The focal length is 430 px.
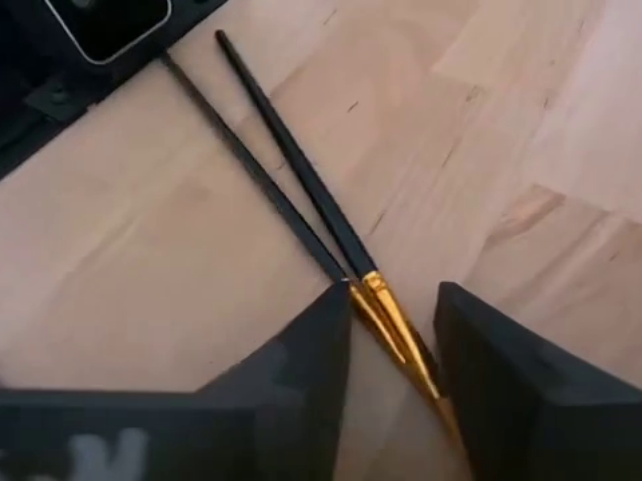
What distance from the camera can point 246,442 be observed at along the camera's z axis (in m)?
0.035

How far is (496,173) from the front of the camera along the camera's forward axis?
12.0cm

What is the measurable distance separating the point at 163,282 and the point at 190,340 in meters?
0.018

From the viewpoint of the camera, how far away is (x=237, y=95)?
0.492ft

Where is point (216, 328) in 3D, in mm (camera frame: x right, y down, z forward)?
(-25, 21, 106)

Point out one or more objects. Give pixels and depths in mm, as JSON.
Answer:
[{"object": "black-handled paintbrush", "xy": [290, 147], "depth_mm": 131}]

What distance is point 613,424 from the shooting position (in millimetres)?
43

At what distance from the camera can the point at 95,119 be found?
0.504 ft

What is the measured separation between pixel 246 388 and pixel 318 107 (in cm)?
10.4

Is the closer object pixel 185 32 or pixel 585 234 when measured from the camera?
pixel 585 234

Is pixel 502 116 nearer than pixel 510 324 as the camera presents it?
No

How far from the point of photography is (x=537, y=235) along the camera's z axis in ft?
0.354

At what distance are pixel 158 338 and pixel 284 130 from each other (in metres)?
0.070

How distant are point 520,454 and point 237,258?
7.9 centimetres

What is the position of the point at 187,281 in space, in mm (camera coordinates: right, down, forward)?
(-34, 10, 114)

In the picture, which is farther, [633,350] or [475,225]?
[475,225]

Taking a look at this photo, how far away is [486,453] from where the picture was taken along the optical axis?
0.074 m

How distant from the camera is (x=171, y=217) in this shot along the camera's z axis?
0.412 feet
